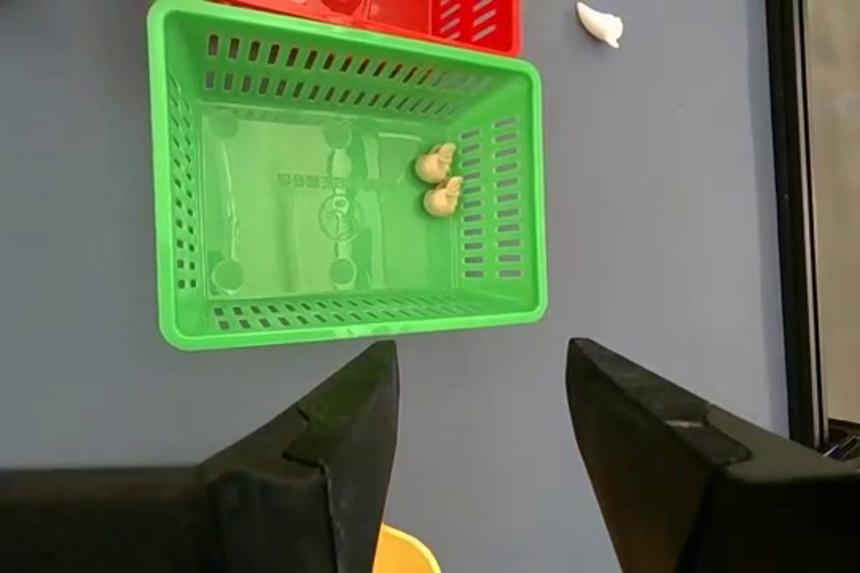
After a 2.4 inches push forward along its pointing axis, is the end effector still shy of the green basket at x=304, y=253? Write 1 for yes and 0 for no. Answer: 1
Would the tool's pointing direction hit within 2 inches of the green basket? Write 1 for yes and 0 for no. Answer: 0
